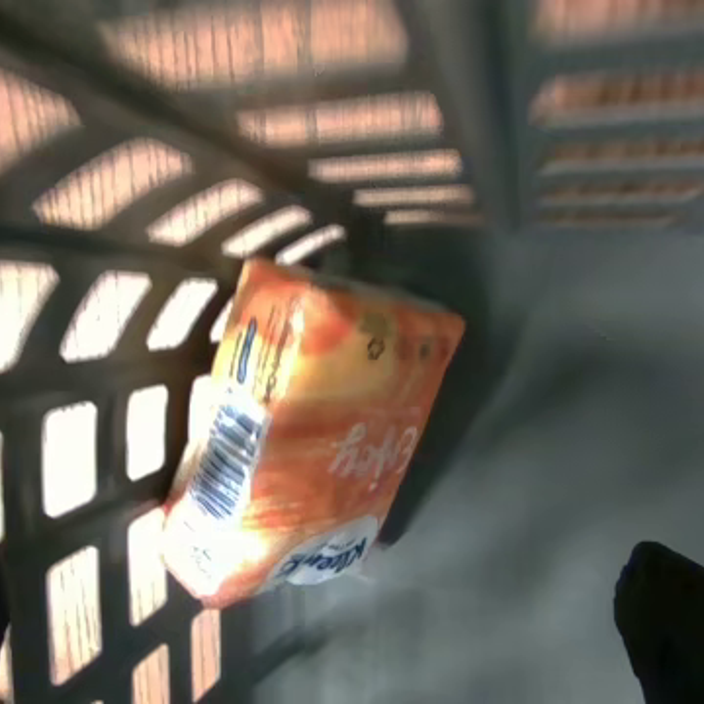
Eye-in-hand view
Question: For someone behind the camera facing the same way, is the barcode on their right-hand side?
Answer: no

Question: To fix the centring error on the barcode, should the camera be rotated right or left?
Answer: left

